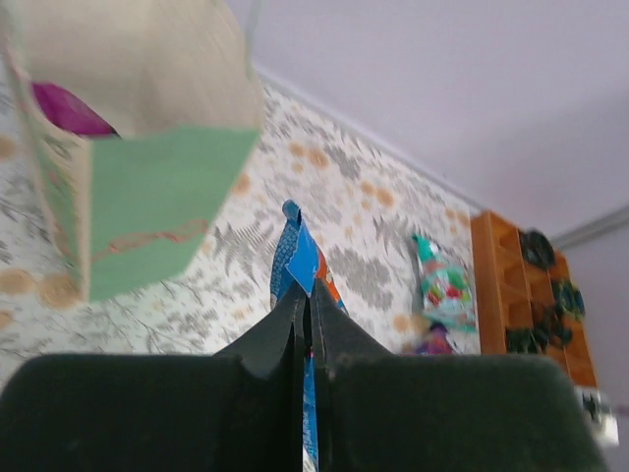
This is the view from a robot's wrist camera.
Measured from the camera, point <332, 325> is 10 cm away.
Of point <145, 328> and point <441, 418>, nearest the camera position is point <441, 418>.
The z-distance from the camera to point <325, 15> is 60 cm.
